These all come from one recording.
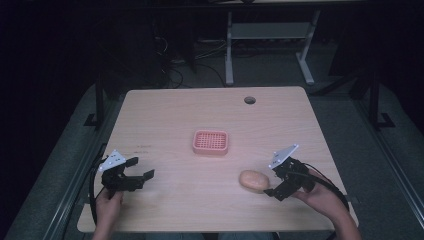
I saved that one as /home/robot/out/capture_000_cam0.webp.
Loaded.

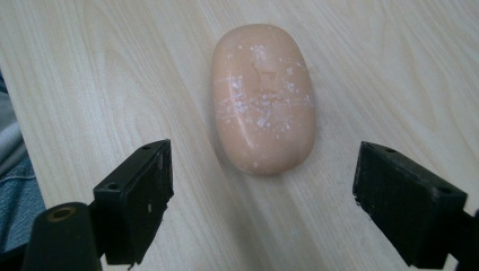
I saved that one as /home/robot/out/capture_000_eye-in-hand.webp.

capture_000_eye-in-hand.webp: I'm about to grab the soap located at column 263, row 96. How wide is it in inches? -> 2.3 in
